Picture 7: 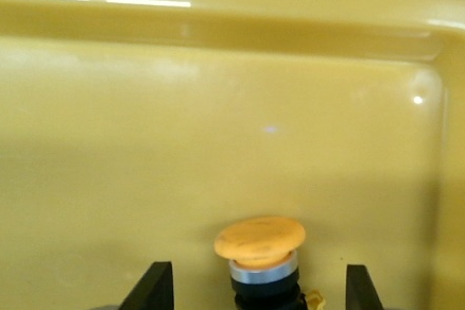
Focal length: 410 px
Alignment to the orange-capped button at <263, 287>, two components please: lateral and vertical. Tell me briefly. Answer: About 0.0 inches right and 0.1 inches down.
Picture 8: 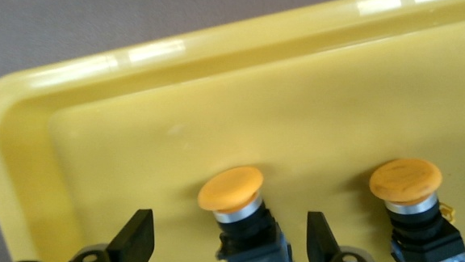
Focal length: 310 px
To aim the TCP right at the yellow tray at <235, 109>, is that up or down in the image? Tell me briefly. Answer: Should be up.
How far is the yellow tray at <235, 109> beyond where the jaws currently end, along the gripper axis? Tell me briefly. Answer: Looks like 1.4 inches.
